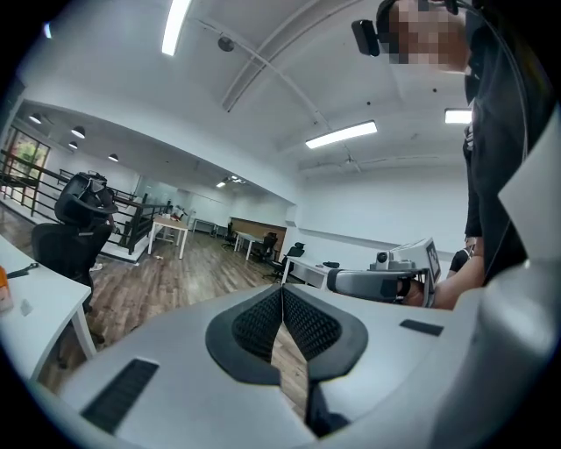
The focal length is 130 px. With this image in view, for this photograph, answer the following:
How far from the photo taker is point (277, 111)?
2138mm

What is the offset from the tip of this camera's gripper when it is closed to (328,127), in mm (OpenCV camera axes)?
(793, -1547, 1703)

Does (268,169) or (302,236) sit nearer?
(268,169)

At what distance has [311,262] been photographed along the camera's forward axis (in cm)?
272.6

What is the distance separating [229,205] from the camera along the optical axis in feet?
20.568

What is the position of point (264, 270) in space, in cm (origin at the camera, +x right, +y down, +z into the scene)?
(-42.2, 148.6, 370.7)

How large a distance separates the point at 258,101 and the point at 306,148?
1.520m

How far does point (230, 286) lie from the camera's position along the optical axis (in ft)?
7.275

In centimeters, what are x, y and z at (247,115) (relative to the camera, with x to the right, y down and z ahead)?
(-65.7, -221.6, 233.6)

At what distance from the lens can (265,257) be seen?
433.2cm

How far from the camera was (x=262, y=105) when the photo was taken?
6.694 ft

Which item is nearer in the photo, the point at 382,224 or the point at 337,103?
the point at 337,103

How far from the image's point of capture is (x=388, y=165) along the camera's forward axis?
2.174m

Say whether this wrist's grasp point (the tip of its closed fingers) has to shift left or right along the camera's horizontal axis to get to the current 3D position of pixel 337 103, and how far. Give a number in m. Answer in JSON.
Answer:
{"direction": "right", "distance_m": 0.915}

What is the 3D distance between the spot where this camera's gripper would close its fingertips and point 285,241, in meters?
4.037

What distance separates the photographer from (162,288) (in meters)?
1.354

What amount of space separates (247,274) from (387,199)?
3535mm

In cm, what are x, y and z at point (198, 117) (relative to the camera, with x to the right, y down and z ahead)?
(-155.0, -199.1, 193.8)

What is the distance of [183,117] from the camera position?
1770 mm

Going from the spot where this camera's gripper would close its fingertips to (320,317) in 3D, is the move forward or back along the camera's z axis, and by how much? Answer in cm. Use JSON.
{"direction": "back", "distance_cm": 3.9}

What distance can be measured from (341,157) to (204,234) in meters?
6.903

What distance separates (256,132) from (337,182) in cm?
235.1

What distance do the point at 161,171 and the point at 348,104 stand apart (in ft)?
22.094

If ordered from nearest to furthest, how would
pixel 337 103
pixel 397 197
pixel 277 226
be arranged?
pixel 337 103
pixel 397 197
pixel 277 226

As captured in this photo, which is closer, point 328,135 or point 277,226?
point 328,135

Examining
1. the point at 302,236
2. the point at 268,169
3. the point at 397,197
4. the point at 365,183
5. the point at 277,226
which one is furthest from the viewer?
the point at 277,226

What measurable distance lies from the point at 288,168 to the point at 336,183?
1352mm
